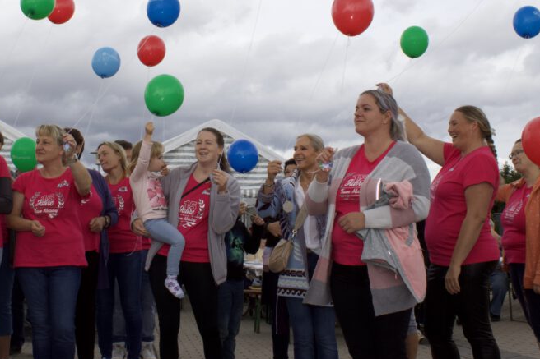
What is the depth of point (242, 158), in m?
6.566
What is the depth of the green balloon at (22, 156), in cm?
620.7
